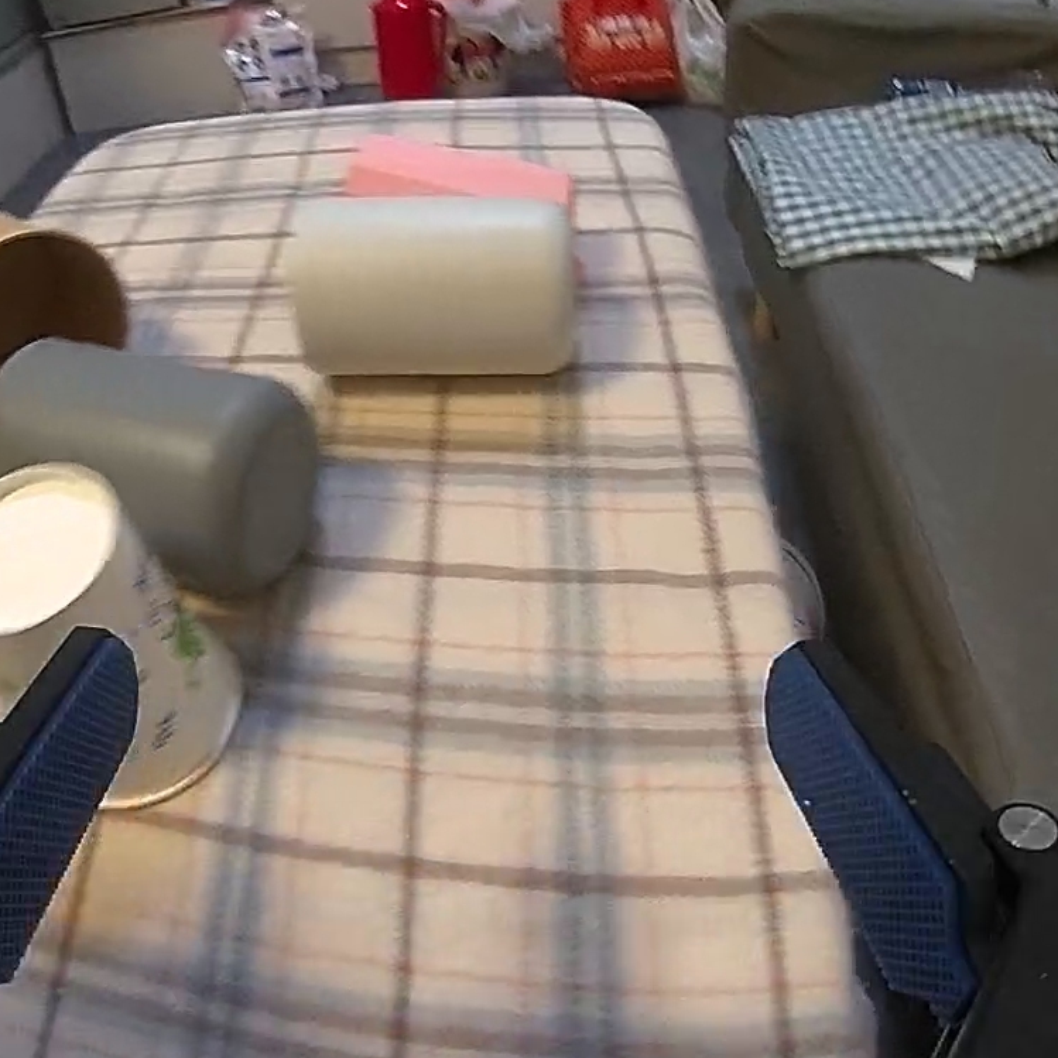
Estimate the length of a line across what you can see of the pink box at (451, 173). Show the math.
Physical size ≈ 9.7 cm
Endpoints: (351, 165), (574, 183)
Size in pixels = √((574 - 351)² + (183 - 165)²) = 224 px
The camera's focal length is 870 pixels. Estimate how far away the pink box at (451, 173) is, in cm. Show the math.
Distance from the camera = focal length × physical size / size in pixels = 870 × 9.7 / 224 = 37.7 cm
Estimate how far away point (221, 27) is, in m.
1.806
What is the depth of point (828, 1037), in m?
0.156
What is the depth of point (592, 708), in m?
0.236
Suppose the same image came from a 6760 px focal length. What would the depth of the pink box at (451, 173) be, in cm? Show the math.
Distance from the camera = focal length × physical size / size in pixels = 6760 × 9.7 / 224 = 292.7 cm
